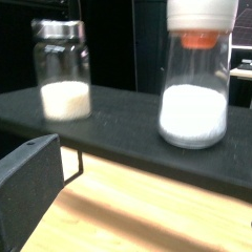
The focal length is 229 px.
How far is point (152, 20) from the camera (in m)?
1.585
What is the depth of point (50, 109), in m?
0.242
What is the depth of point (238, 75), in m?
1.534
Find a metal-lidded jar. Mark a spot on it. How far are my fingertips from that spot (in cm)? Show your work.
Where the fingertips would meet: at (169, 139), depth ≈ 11.2 cm
Metal-lidded jar: at (62, 71), depth ≈ 23.2 cm
Ahead = object depth - fingertip depth = 23.2 - 11.2 = 12.0 cm
Right of the fingertips ≈ -9.9 cm
Down from the fingertips ≈ -6.2 cm
Straight-line distance = sqrt(ahead^2 + right^2 + down^2) = sqrt(12.0^2 + (-9.9)^2 + (-6.2)^2) = 16.7 cm
